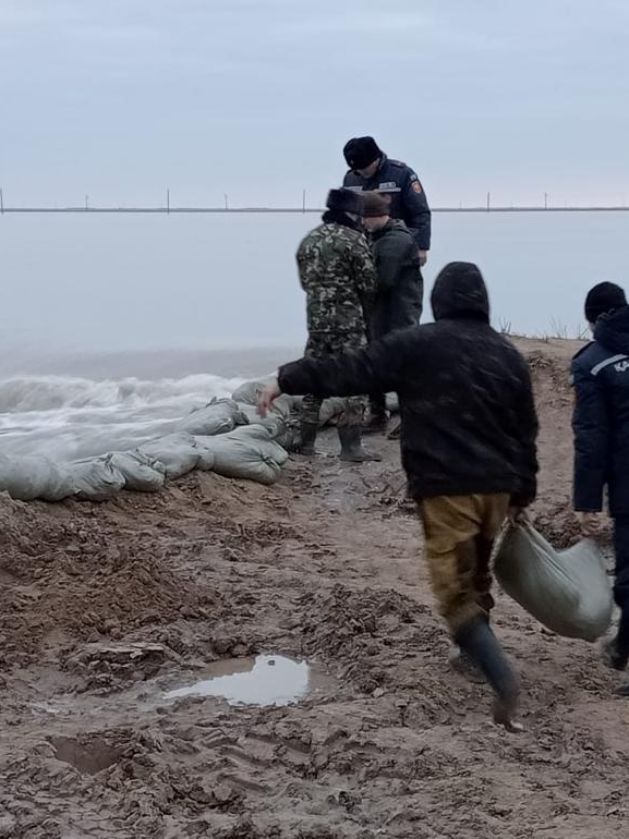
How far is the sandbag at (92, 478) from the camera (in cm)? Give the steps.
Edges: (72, 480), (125, 480)
True size: about 31.7 cm
Apparent size = 125 - 72 = 53 px
Focal length: about 1360 px
Depth = focal length * true size / apparent size = 1360 * 31.7 / 53 = 813.4 cm
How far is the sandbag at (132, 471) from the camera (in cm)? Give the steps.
Edges: (108, 463), (164, 471)
True size: about 34.8 cm
Apparent size = sqrt((164 - 108)^2 + (471 - 463)^2) = 57 px
Depth = focal length * true size / apparent size = 1360 * 34.8 / 57 = 830.3 cm
